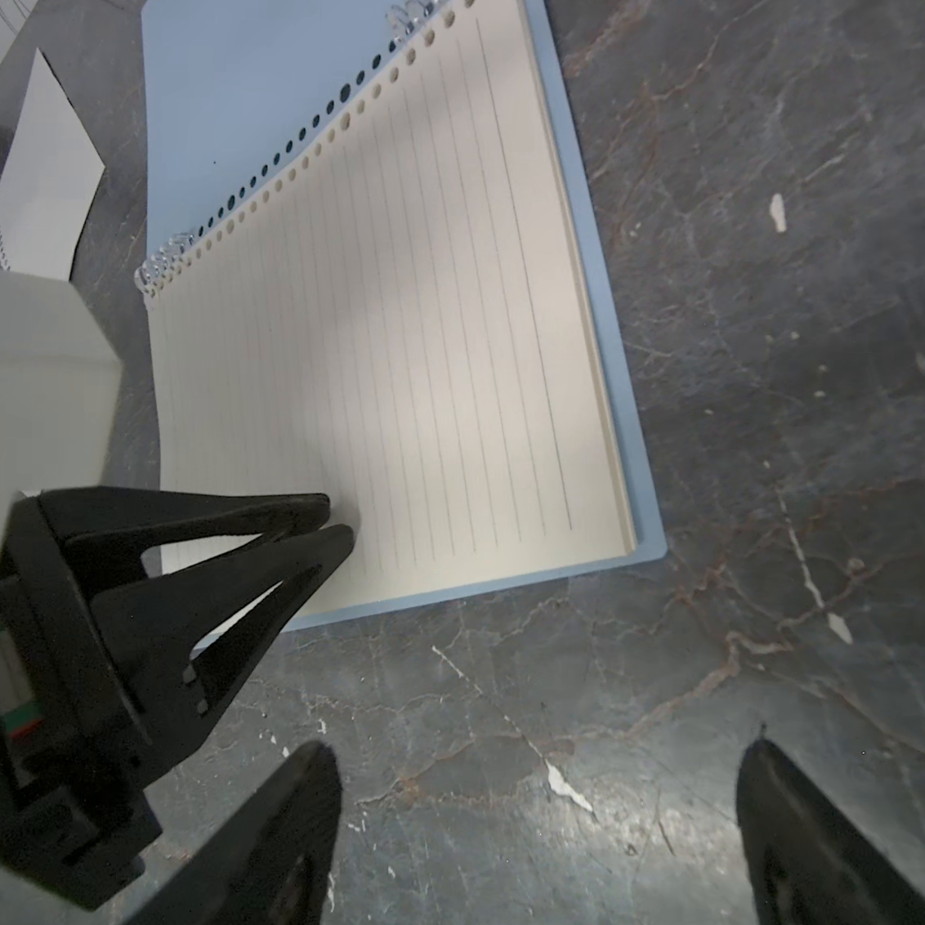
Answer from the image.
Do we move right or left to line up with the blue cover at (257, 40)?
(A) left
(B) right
A
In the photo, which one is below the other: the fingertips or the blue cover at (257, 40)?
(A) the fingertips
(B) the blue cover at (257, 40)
A
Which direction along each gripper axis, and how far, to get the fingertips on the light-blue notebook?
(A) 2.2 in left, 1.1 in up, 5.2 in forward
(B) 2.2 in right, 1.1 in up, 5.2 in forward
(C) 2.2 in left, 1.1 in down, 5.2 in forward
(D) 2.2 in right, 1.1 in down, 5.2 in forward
A
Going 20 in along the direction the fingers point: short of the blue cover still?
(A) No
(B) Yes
A
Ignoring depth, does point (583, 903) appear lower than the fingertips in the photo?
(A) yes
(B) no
A
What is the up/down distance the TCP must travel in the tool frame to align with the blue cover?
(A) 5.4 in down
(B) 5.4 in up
B
